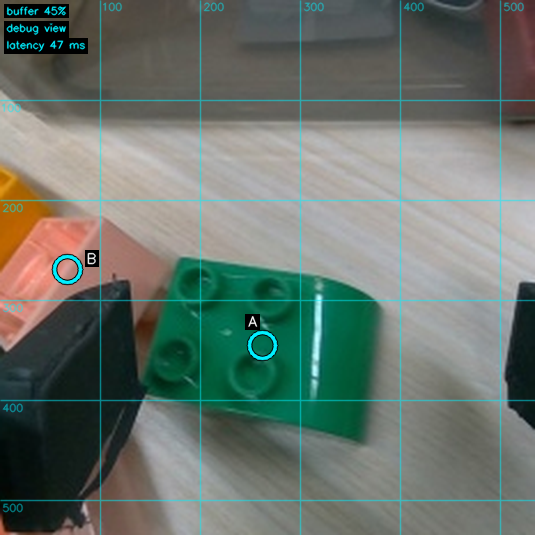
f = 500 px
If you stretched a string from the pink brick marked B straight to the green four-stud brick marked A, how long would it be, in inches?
1.7 inches

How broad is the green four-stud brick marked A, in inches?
1.2 inches

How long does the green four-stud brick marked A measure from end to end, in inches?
2.0 inches

